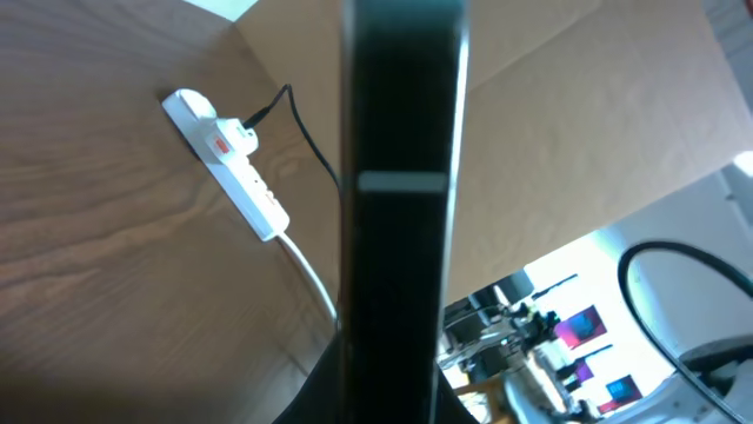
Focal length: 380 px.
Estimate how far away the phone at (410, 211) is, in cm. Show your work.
Actual size ≈ 1.5 cm
Edges: (341, 210), (454, 213)
Size in the image = sqrt((454 - 341)^2 + (213 - 210)^2) = 113 px
Distance from the camera = focal length * actual size / size in the image = 380 * 1.5 / 113 = 5.0 cm
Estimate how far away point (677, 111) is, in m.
0.74
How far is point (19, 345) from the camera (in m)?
0.21
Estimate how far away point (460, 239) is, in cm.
88.7
